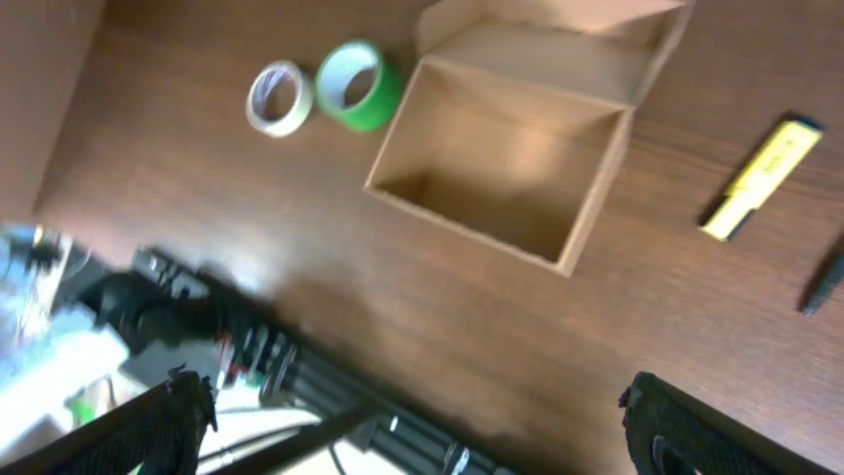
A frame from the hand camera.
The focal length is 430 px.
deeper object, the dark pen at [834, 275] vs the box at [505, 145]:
box
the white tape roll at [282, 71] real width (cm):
9.9
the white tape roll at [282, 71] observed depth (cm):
58.4
